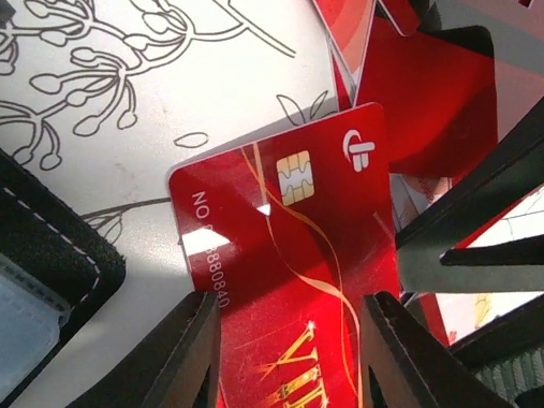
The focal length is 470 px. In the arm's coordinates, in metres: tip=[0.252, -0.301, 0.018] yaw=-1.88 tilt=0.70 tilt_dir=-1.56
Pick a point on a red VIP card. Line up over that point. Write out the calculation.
Red VIP card: at (282, 203)
Going straight down, the gripper lands at: (263, 296)
Offset right in the image ≈ 0.006 m
Offset up in the image ≈ 0.021 m
Image right, in the arm's axes = (cos(yaw), sin(yaw)) = (cos(-1.88), sin(-1.88)) = (-0.304, -0.953)
Image up, in the arm's axes = (-sin(yaw), cos(yaw)) = (0.953, -0.304)
Move = offset right * image right + offset up * image up = 0.006 * (-0.304, -0.953) + 0.021 * (0.953, -0.304) = (0.018, -0.012) m
Target = tip + move = (0.252, -0.301) + (0.018, -0.012) = (0.270, -0.313) m
Distance to move = sqrt(0.018^2 + (-0.012)^2) = 0.022 m
Lined up before the move (within 0.02 m)? 0.022 >= 0.02, so no
